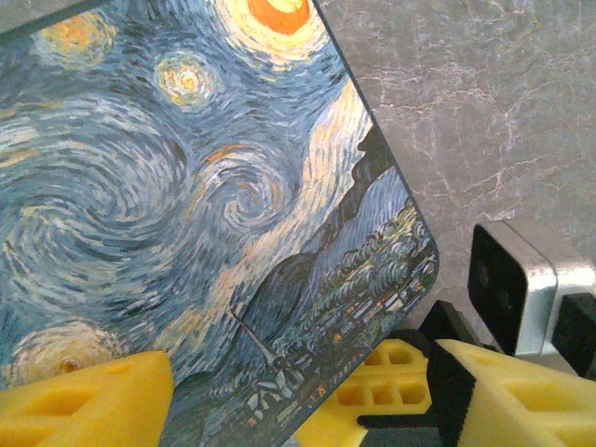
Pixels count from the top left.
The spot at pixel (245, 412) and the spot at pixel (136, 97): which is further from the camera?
The spot at pixel (245, 412).
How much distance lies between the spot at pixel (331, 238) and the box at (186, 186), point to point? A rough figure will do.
5 cm.
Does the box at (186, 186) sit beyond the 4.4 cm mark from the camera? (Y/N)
Y.
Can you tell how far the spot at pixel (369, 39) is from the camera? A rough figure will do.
21 cm.
